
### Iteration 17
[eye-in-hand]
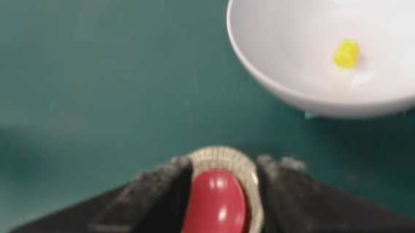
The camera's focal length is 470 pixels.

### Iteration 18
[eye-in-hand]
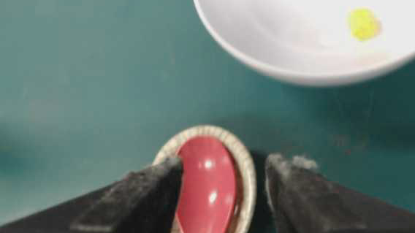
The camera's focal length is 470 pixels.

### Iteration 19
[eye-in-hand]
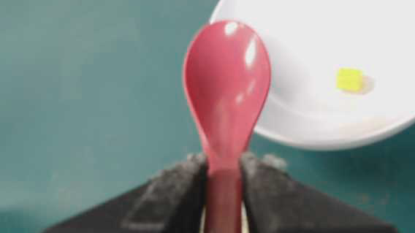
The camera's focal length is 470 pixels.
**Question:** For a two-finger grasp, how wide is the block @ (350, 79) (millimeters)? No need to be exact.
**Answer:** 17

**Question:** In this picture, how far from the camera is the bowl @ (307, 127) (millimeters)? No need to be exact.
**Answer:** 294

